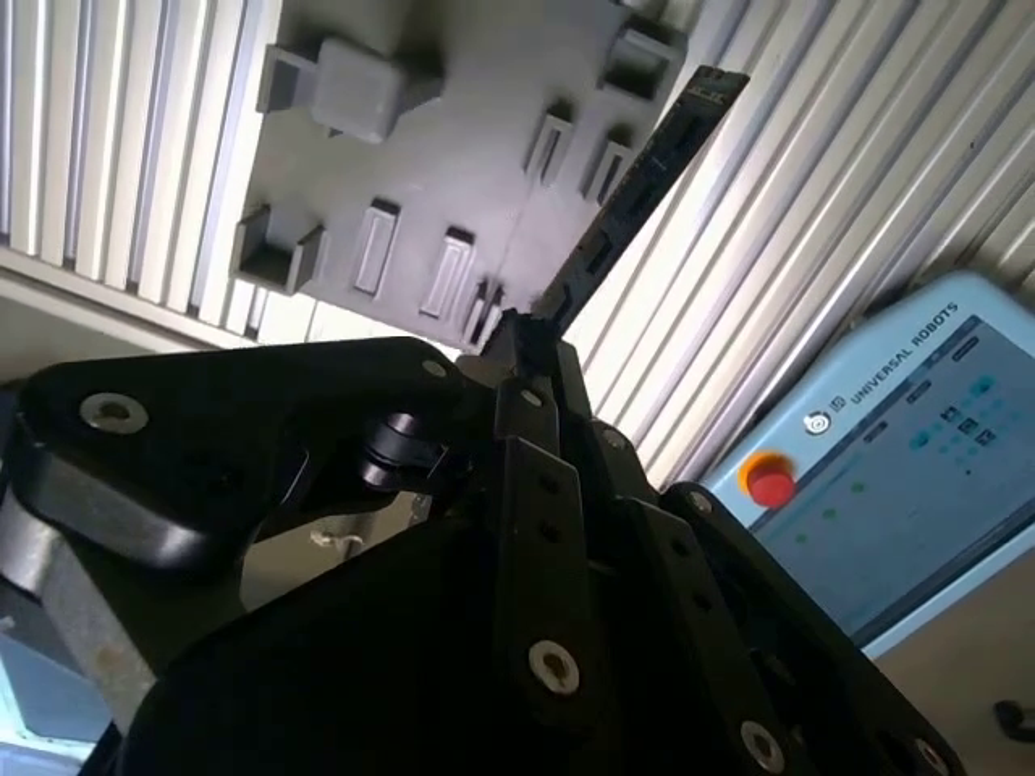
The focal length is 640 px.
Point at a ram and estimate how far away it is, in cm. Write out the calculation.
Position in the image: (639, 185)
Opposite edges: (551, 320), (726, 71)
Size in the image = sqrt((726 - 551)^2 + (320 - 71)^2) = 304 px
Physical size: about 6.9 cm
Distance = focal length * physical size / size in the image = 640 * 6.9 / 304 = 14.5 cm
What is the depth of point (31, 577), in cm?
6.9
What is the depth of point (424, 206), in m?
0.378
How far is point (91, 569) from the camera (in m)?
0.063
